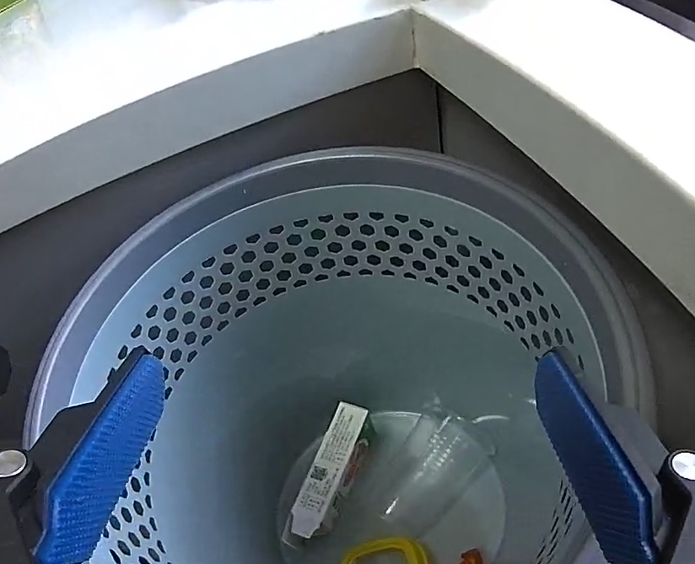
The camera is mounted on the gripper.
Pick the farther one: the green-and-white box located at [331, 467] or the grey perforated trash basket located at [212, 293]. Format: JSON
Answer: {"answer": "green-and-white box"}
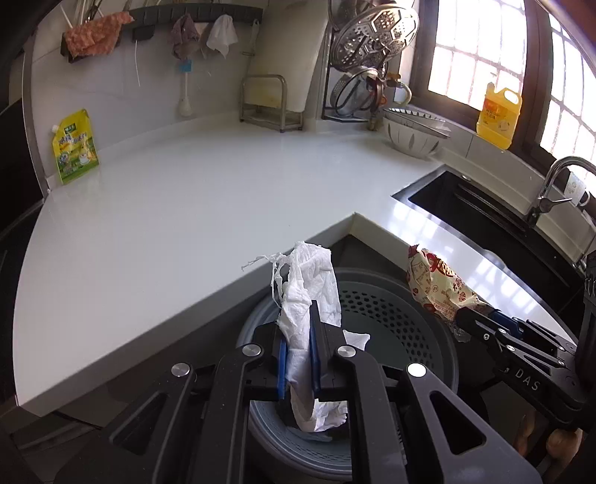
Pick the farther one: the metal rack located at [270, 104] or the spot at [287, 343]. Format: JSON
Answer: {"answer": "metal rack located at [270, 104]"}
